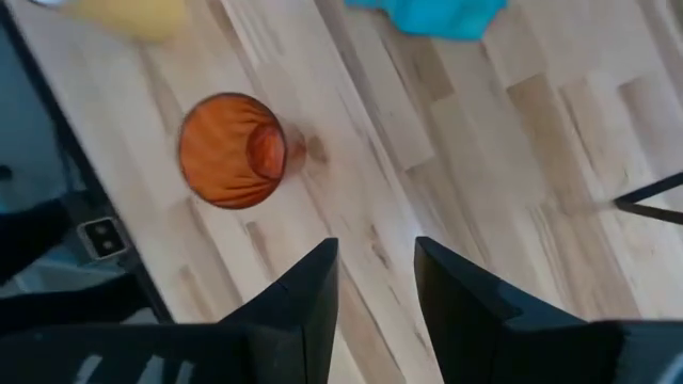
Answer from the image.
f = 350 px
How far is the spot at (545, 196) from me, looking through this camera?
347 mm
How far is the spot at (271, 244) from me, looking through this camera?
389 mm
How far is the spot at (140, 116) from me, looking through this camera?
391 mm
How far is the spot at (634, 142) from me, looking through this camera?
330 mm
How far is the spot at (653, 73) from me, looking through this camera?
321 mm
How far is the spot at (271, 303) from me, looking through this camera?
64 mm
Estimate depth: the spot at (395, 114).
355 mm
